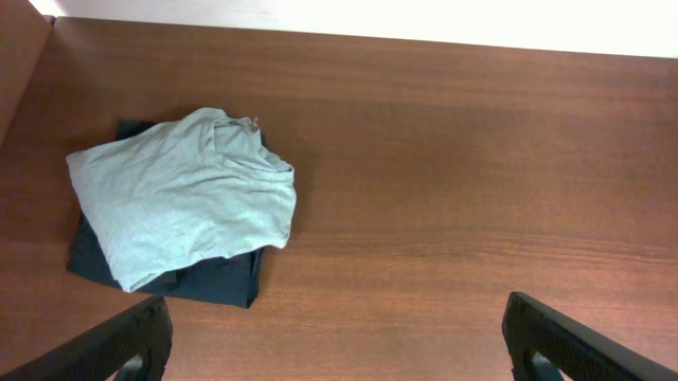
Q: Determine if the end effector, advanced 0.2 metres along its pointing direction, would still be short of the navy garment seen at [219, 280].
A: Yes.
Q: I'm aiming for the navy garment seen at [219, 280]: left or right from here? Reply in plain English.
A: With respect to the fingers, the navy garment seen at [219, 280] is located on the left.
